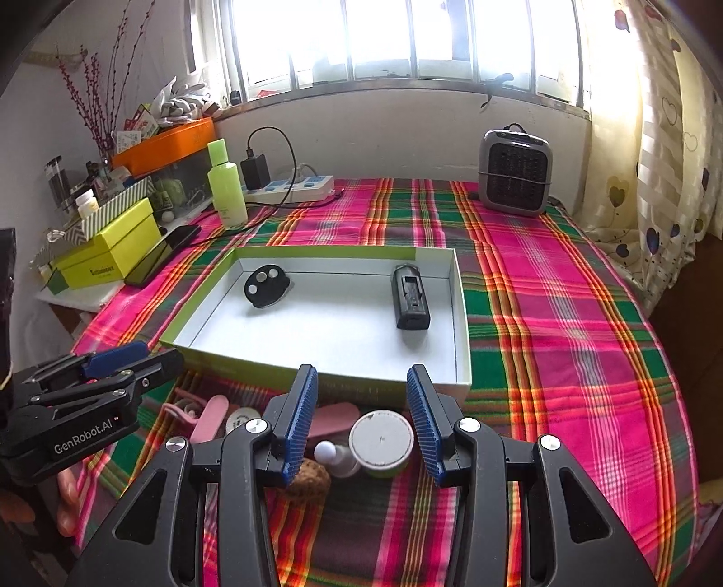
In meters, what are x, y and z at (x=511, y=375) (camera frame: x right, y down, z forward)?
(0.114, 0.054, 0.181)

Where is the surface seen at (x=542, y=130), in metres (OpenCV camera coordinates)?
(0.419, -0.395, 0.439)

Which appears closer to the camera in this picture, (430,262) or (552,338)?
(552,338)

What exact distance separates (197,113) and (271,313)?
0.562m

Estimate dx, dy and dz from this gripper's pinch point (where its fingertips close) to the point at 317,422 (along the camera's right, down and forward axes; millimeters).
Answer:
(-26, 34, 23)

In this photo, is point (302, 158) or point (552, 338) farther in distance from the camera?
point (302, 158)

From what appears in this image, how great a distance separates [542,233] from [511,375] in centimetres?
26.8

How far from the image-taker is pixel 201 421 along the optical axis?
153mm

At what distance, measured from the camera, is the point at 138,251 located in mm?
396

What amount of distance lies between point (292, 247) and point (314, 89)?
480mm

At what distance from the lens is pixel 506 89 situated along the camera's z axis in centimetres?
40.4

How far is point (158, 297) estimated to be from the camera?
0.995 ft

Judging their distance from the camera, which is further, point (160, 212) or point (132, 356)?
point (160, 212)

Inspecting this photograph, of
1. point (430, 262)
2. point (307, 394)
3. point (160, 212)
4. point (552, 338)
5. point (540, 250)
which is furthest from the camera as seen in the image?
point (160, 212)

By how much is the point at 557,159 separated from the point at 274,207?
644mm

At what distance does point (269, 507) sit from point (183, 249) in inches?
16.43

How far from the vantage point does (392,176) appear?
0.599m

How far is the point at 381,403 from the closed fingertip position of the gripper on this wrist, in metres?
0.054

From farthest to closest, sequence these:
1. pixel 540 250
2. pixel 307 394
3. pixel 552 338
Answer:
pixel 540 250 > pixel 552 338 > pixel 307 394

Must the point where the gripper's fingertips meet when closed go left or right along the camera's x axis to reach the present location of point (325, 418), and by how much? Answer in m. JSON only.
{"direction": "left", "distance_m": 0.021}

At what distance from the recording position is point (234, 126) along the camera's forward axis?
0.559 m

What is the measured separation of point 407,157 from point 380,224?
305mm

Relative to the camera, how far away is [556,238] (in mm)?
323

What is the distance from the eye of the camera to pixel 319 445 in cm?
13.4

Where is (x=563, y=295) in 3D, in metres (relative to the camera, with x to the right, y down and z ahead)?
(0.216, -0.008, 0.236)

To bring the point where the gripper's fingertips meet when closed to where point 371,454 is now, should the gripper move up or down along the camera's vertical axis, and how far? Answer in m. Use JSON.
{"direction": "down", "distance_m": 0.041}

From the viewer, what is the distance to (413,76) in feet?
1.476
